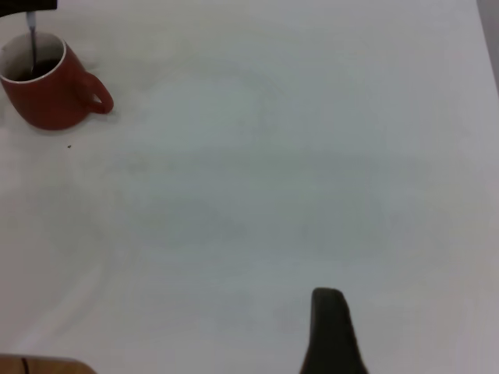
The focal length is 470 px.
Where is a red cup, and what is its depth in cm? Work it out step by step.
Location: (51, 105)
Edge pixels: (19, 112), (78, 59)
Span in the image = √((78 − 19)² + (112 − 59)²) = 79 px
Actual span ≈ 9.7 cm
Distance from the camera = focal length × actual span / span in the image = 470 × 9.7 / 79 = 57.7 cm
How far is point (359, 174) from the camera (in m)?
0.55
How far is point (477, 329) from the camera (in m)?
0.46
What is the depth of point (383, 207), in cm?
52.6
